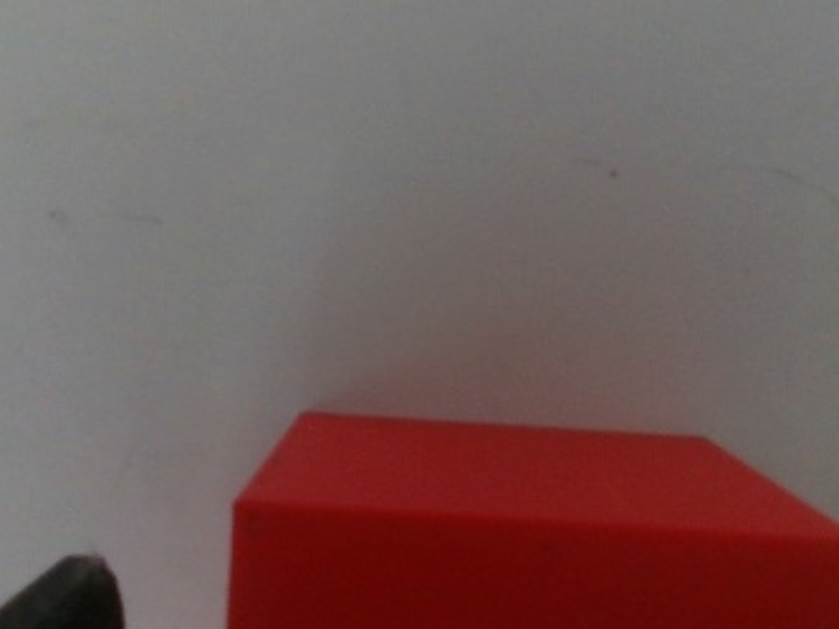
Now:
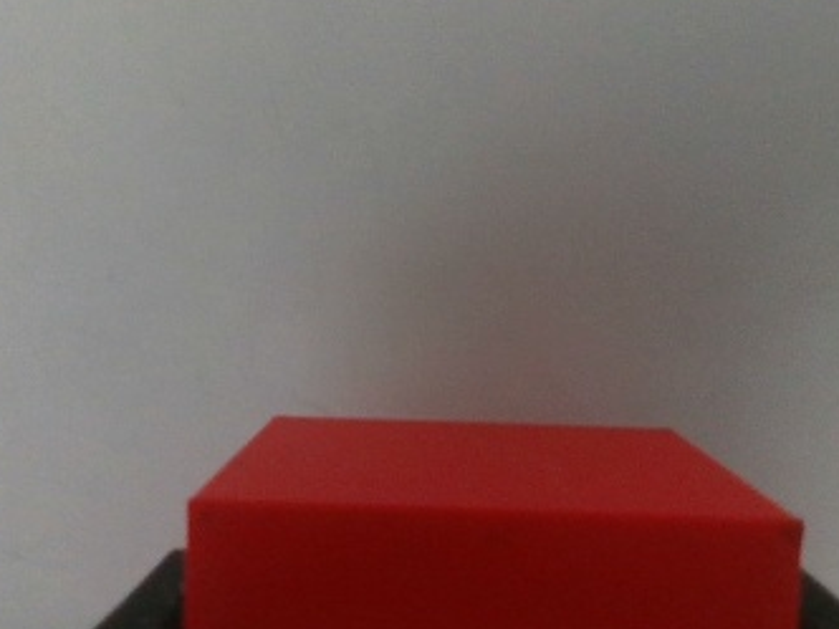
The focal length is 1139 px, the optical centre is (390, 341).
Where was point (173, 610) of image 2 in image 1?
on the gripper
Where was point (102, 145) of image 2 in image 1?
out of view
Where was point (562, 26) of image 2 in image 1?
out of view
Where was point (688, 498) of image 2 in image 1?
on the gripper
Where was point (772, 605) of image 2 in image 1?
on the gripper
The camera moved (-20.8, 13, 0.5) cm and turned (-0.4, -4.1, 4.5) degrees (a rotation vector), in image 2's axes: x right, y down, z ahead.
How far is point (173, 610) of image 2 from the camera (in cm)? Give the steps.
In image 1: it moves with the camera, so can't triangulate
Estimated depth: about 10.1 cm
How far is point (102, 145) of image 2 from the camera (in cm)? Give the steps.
In image 1: out of view, so can't triangulate
Estimated depth: about 15.4 cm
